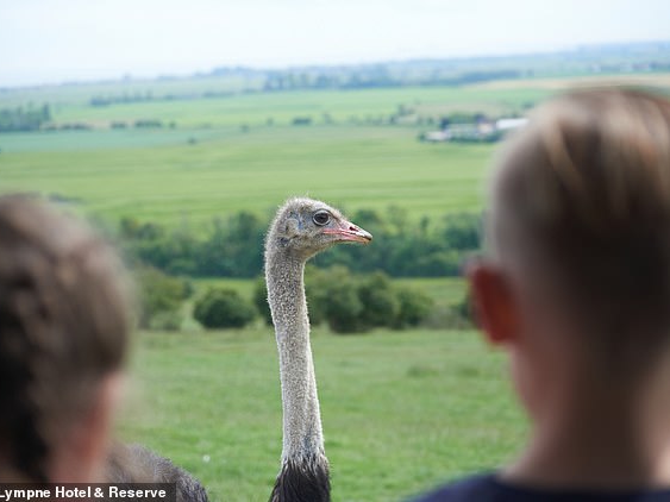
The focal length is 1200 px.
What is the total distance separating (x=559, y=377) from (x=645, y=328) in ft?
0.39

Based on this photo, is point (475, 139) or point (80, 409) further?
point (475, 139)

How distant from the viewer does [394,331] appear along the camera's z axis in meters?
24.0

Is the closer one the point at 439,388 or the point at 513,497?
the point at 513,497

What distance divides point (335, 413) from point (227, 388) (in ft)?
6.10

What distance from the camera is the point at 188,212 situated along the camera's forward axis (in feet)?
191

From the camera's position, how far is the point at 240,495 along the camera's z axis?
9507 mm

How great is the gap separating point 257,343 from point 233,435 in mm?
8705

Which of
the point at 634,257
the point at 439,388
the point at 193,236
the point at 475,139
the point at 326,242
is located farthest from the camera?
the point at 475,139

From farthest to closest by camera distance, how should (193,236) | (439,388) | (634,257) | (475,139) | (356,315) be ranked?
(475,139) → (193,236) → (356,315) → (439,388) → (634,257)

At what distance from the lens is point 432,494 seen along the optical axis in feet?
4.97

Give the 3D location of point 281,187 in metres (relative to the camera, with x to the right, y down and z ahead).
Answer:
(-3.18, -3.78, 70.97)

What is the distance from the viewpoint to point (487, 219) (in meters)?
1.54

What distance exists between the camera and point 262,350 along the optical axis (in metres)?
21.0

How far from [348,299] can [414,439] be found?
370 inches

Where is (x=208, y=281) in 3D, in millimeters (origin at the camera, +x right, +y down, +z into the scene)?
(-3614, 869, 34209)

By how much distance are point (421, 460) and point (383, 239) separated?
26.0m

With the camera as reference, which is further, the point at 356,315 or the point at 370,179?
the point at 370,179

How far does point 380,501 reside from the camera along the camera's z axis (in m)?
10.4

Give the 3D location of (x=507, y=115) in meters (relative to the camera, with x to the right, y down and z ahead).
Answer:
(8.03, -6.28, 55.72)

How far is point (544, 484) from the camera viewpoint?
143 centimetres

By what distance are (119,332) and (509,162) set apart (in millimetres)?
515

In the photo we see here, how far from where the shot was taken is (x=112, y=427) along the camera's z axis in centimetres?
155
